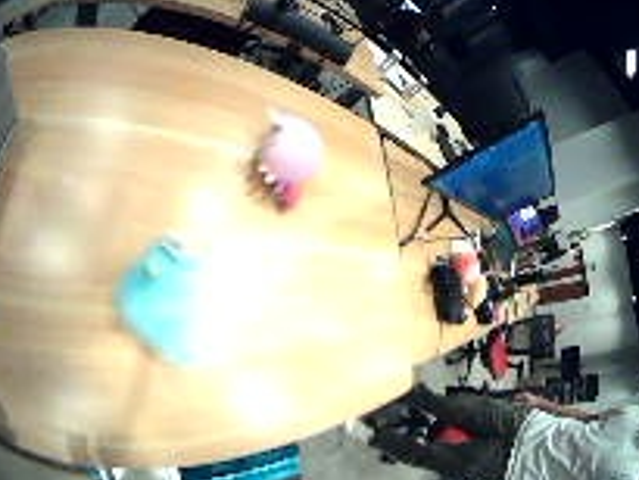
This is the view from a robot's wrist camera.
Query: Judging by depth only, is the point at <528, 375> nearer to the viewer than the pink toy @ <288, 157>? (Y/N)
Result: N
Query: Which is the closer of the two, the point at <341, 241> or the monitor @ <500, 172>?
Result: the point at <341, 241>
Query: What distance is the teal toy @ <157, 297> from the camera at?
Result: 195 mm
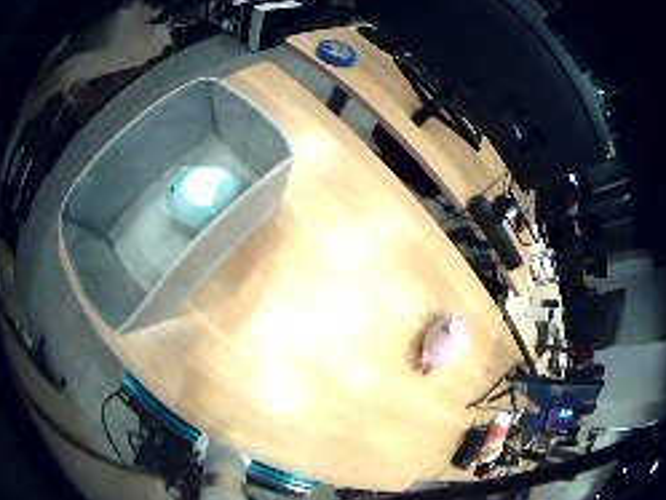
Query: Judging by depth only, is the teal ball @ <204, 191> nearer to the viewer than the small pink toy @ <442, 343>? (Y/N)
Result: Y
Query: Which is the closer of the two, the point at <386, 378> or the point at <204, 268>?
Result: the point at <204, 268>
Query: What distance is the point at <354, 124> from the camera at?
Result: 1352 mm
